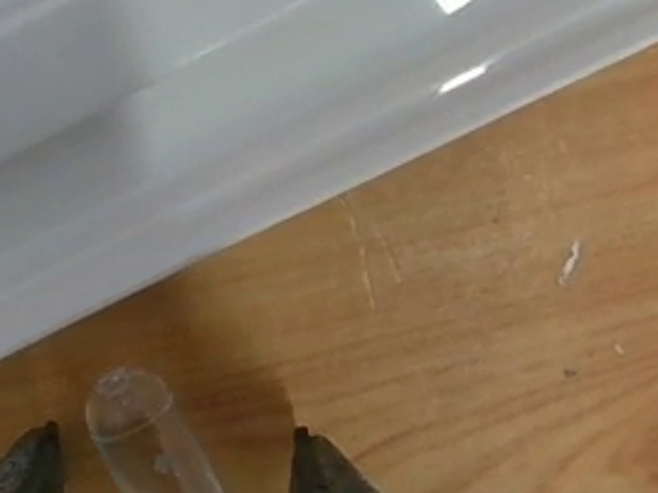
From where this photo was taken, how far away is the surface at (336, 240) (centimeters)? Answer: about 14.7 cm
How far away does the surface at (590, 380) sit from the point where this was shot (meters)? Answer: about 0.160 m
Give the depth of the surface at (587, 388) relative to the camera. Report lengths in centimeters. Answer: about 16.0 cm
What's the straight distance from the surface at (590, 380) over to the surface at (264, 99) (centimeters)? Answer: about 6.5 cm
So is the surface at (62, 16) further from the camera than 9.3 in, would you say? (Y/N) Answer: N
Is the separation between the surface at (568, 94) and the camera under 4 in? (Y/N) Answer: N
